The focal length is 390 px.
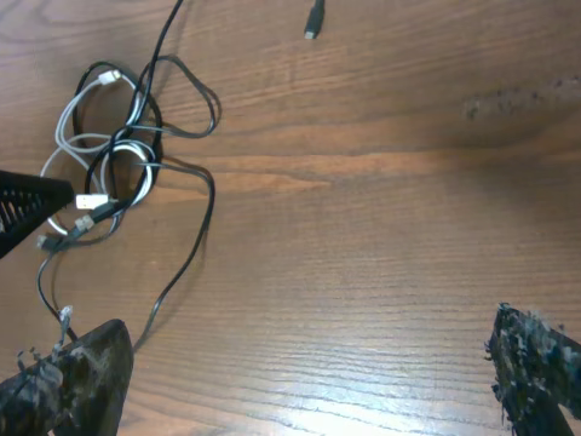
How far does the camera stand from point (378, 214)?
27.3 centimetres

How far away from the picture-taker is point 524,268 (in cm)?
23.4

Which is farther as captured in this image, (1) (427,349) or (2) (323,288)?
(2) (323,288)

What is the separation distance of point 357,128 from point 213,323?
185 millimetres

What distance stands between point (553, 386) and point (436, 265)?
183 millimetres

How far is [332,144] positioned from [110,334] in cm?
23.0

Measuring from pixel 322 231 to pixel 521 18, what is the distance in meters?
0.197

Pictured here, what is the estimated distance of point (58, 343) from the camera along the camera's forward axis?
0.366 m

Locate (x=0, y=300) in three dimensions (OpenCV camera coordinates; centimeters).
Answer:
(-29.7, 8.5, 40.6)

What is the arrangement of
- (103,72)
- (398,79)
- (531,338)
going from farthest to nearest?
(103,72)
(398,79)
(531,338)

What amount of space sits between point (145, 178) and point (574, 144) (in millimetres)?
326

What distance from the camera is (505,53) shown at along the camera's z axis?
0.845 feet

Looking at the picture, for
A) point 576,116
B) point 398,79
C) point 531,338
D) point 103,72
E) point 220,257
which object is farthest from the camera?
point 103,72

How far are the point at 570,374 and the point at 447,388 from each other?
0.192 metres

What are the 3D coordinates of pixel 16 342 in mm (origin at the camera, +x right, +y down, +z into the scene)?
(-268, 122, 388)

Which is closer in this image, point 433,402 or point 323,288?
point 433,402

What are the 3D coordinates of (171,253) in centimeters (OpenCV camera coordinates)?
(-10.0, 3.0, 33.4)

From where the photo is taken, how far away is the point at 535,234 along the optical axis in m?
0.234

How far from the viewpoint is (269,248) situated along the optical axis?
300 mm

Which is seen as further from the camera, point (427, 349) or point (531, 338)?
point (427, 349)

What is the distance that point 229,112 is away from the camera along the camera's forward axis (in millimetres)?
335

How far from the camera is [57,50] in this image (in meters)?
0.439

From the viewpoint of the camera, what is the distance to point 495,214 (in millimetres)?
244
